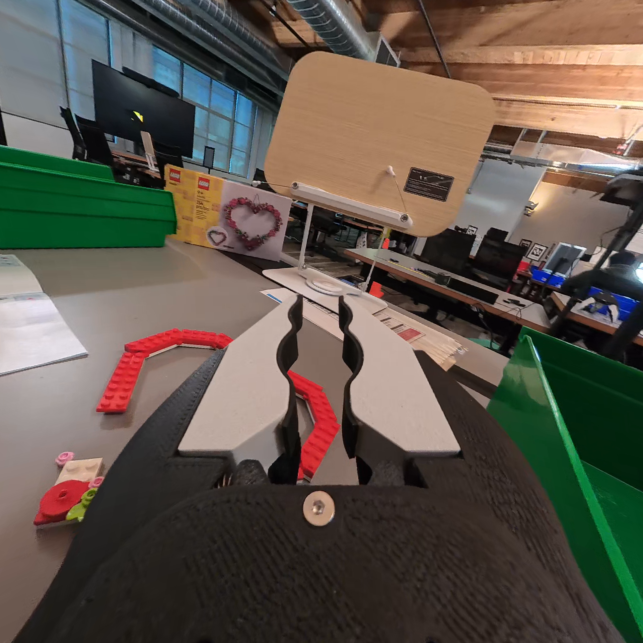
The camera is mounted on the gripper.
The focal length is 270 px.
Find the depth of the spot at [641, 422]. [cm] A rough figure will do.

24 centimetres.

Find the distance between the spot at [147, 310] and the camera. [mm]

307 millimetres.

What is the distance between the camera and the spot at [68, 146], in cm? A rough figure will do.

465 centimetres.

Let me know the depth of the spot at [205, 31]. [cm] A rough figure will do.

441 centimetres.

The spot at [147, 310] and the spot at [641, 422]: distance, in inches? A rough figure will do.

20 inches.

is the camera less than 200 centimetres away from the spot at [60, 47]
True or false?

False.

